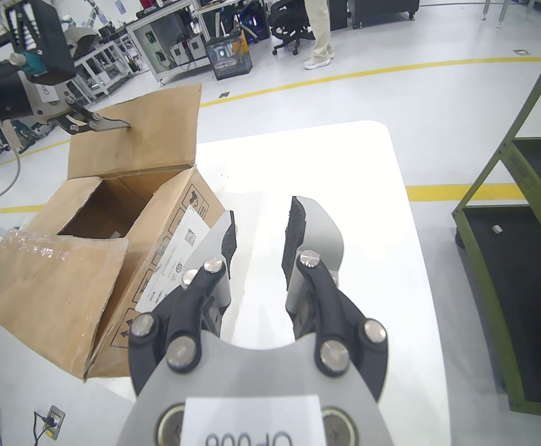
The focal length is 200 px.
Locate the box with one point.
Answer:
(127,236)

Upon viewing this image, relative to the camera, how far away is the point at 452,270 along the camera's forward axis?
29.38 inches

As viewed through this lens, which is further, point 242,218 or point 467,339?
point 467,339

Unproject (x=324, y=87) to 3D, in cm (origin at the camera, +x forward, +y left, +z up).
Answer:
(178.8, -55.3, 115.1)

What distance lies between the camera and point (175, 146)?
281 mm

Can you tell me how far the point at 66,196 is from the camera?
32.1cm

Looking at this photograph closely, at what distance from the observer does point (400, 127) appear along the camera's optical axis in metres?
1.263

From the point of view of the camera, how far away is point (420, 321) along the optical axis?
23.0 cm

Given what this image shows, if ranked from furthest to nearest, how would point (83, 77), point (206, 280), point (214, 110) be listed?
point (83, 77)
point (214, 110)
point (206, 280)

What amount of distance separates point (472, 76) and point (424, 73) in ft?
1.146

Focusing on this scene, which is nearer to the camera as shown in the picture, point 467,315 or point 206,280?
point 206,280

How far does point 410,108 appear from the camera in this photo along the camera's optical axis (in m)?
1.337

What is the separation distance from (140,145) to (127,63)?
5.351m

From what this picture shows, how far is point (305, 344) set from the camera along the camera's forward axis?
0.196 ft

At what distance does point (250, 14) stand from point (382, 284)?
3.879m

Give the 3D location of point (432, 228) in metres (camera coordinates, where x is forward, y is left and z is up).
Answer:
(0.860, -0.751, -0.061)

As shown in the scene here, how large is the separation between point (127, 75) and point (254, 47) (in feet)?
9.377

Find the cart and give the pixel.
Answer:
(498, 236)

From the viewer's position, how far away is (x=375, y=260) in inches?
11.24
